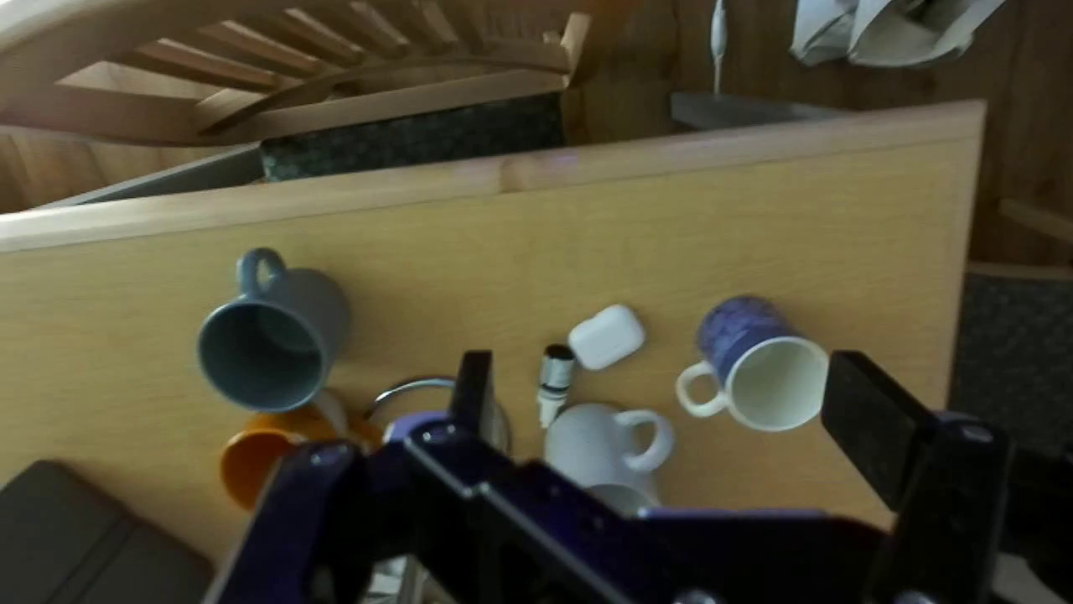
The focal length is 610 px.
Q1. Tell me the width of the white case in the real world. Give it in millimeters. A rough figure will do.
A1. 44 mm.

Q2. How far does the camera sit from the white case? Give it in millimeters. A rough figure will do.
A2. 517 mm.

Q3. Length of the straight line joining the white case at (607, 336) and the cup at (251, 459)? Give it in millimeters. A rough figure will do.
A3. 310 mm.

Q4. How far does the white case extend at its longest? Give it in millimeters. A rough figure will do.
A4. 62 mm.

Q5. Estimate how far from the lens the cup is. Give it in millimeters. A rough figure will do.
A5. 503 mm.

